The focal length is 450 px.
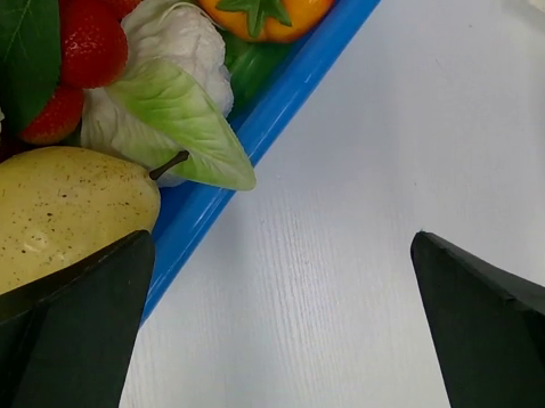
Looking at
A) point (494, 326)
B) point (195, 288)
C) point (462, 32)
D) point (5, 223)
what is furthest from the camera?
point (462, 32)

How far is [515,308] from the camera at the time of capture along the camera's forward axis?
3.32 inches

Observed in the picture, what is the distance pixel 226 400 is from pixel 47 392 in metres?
0.279

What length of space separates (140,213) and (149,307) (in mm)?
47

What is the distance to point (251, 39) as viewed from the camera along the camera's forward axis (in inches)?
9.91

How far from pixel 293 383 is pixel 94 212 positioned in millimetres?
229

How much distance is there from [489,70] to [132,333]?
37.5 centimetres

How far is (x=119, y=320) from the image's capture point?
12.3 centimetres

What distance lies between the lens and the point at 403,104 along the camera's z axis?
368 mm

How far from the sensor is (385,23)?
36.7cm

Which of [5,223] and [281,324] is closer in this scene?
[5,223]

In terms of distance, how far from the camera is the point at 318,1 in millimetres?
230

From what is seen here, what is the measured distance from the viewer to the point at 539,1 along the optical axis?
0.391 metres

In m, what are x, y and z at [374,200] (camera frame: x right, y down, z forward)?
(0.084, -0.003, 0.363)

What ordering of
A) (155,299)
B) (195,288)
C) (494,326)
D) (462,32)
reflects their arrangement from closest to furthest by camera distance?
1. (494,326)
2. (155,299)
3. (195,288)
4. (462,32)

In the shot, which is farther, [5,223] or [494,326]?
[5,223]

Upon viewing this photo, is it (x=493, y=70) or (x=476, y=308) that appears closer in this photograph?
(x=476, y=308)

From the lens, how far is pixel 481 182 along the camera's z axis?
37.8cm

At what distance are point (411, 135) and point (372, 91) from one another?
0.161ft

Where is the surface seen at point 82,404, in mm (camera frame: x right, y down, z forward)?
(-43, 45, 103)

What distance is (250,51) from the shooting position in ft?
0.976

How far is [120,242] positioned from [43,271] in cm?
7.5

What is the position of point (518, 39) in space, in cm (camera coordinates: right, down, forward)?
(22.3, -15.0, 38.7)
